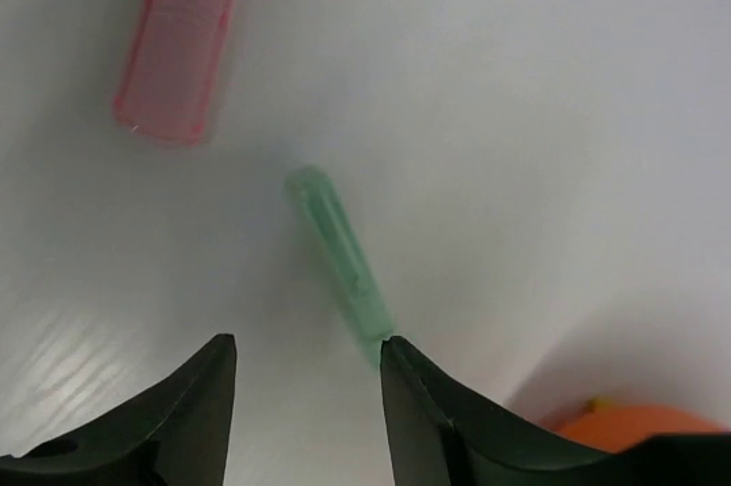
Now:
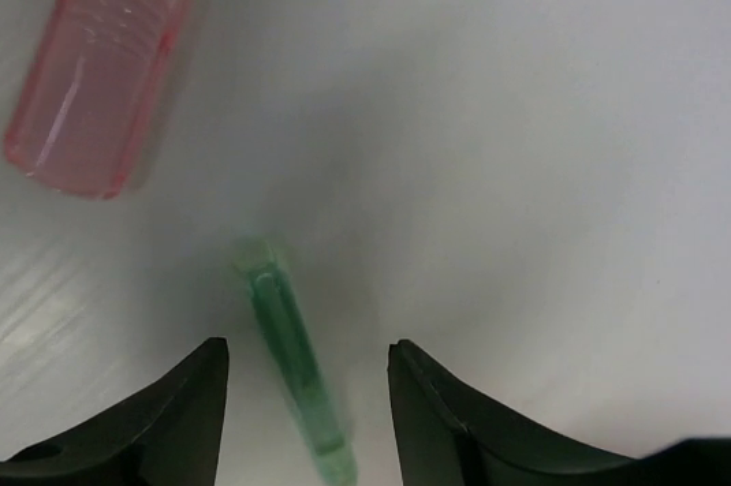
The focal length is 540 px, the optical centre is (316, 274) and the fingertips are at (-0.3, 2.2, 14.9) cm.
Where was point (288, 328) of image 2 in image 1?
[337, 230]
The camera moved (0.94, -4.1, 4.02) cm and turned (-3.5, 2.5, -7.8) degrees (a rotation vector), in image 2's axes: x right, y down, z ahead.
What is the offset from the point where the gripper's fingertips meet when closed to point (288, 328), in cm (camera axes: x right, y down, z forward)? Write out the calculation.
Match in image 1: (337, 230)
Lens distortion: small
Corrected for the turn = (337, 230) rotated by (3.5, -2.5, 7.8) degrees = (322, 198)
Parallax in y = 198 - 328 = -130 px
Pixels from centre = 198 - 274 = -76 px
Depth = (focal length * move down - pixels from centre * move ahead) / parallax = (540 * (-4.1) - (-76) * 4.02) / (-130) = (-2214 - (-305.52)) / (-130) = -1908.48 / (-130) = 14.7 cm
Right of the camera = (x - centre x) * depth / focal length = (288 - 316) * 14.7 / 540 = -0.8 cm
Down from the camera = (y - centre y) * depth / focal length = (328 - 274) * 14.7 / 540 = 1.5 cm
From the fingertips = (right, down, depth) - fingertips = (-0.8, 1.5, 14.7) - (-0.3, 2.2, 14.9) = (-0.5, -0.7, -0.2) cm
Would closing now pinch that exact spot? yes
